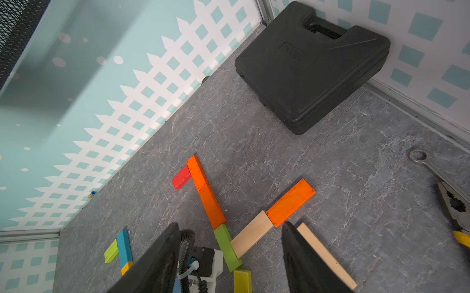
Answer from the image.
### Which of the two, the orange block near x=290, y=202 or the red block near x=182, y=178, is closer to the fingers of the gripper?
orange block

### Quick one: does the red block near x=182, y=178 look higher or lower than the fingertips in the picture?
higher

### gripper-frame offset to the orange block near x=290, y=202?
10.3 cm to the right, 12.9 cm down and 15.1 cm forward

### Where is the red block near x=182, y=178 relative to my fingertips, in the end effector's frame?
13.2 cm to the left, 18.8 cm down and 28.5 cm forward

